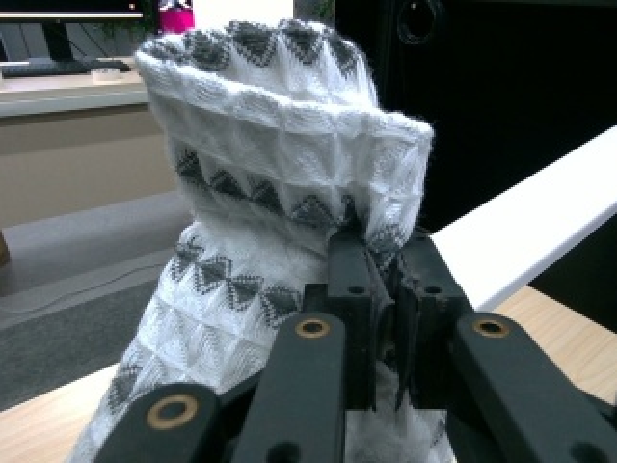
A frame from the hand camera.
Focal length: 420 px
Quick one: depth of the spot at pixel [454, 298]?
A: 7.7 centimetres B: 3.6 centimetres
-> A
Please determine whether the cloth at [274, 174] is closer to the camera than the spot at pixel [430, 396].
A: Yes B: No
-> B
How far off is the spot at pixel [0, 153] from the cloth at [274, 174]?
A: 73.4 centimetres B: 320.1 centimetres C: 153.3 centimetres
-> C
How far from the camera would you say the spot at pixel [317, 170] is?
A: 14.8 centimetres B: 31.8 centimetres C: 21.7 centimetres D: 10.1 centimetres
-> D
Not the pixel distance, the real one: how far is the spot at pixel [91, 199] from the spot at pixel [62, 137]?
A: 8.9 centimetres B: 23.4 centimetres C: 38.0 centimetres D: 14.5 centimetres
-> B
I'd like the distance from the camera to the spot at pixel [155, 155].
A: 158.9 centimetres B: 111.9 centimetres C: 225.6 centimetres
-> A
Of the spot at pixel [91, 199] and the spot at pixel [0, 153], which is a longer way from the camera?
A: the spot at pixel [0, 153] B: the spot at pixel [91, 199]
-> B
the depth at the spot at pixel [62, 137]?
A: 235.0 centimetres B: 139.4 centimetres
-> B
